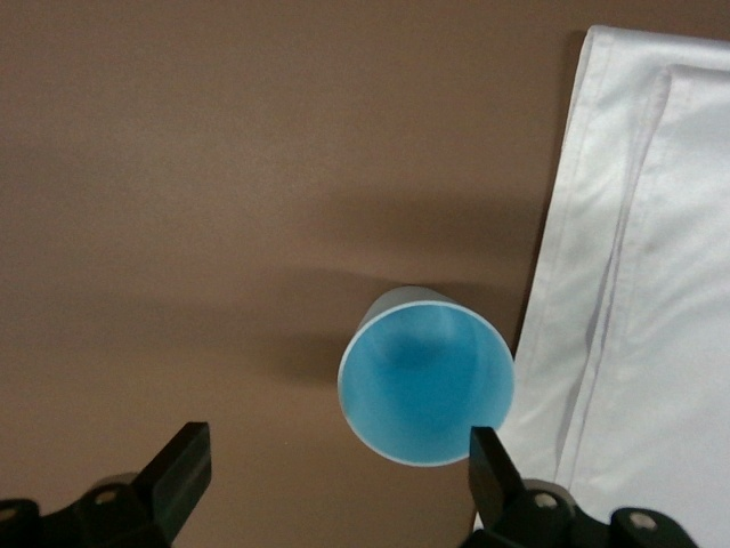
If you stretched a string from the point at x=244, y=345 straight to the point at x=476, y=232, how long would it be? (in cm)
About 15.5 cm
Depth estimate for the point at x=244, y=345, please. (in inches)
About 10.7 in
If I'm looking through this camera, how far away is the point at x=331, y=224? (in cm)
About 25.8 cm
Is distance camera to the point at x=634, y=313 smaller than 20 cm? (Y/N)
N
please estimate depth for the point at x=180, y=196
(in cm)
About 25.5 cm
